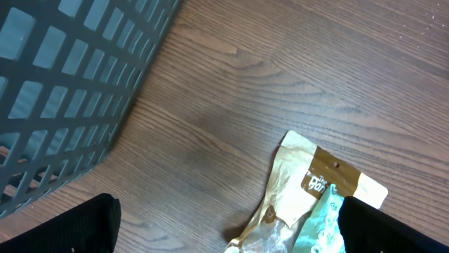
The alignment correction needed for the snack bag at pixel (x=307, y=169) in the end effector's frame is 111mm right and 114mm down.
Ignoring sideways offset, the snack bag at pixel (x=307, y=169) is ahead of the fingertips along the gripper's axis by 182mm.
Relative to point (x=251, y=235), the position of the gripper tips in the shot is higher.
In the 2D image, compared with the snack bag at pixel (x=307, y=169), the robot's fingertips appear lower.
